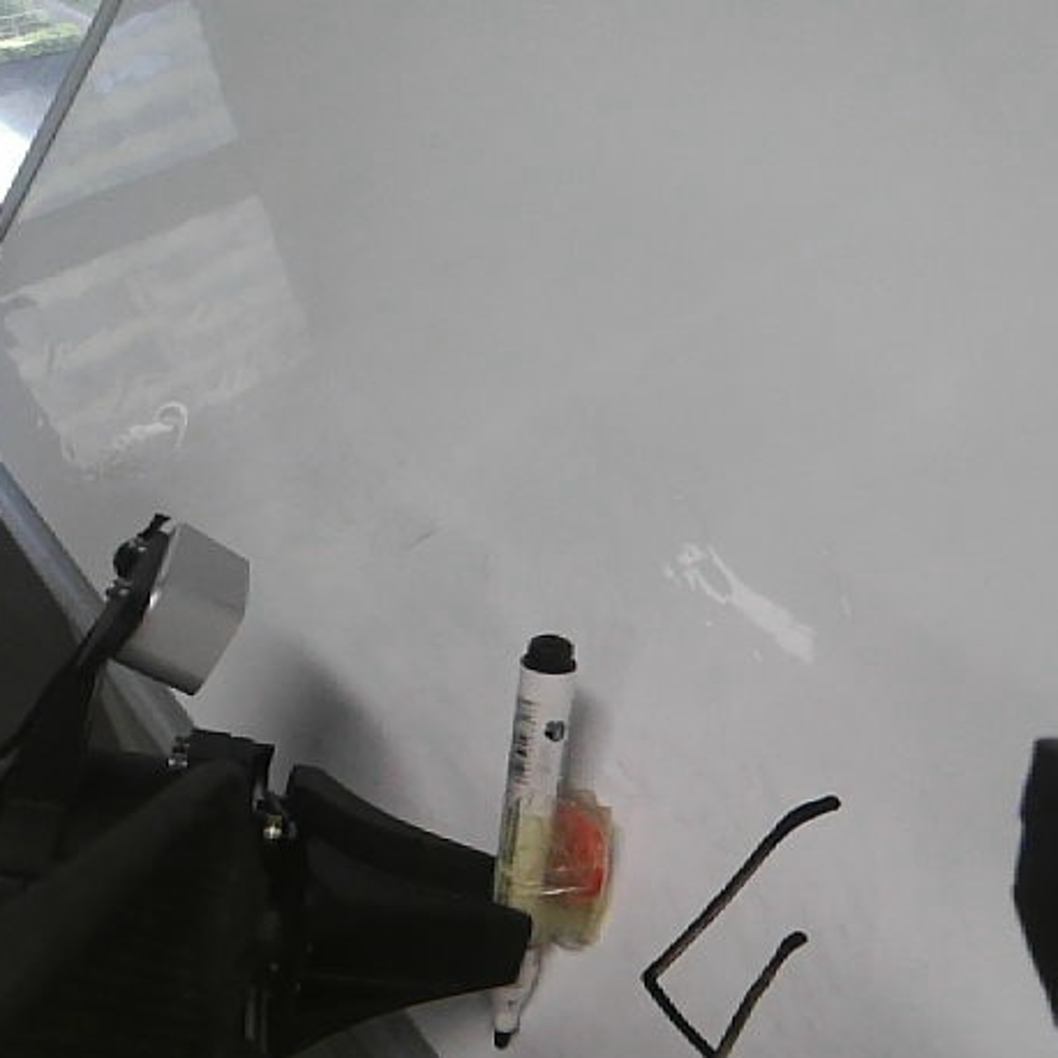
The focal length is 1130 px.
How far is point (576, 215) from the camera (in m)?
0.411
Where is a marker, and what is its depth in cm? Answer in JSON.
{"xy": [548, 668], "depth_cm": 34.6}
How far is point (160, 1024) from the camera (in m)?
0.091
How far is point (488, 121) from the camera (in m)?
0.451
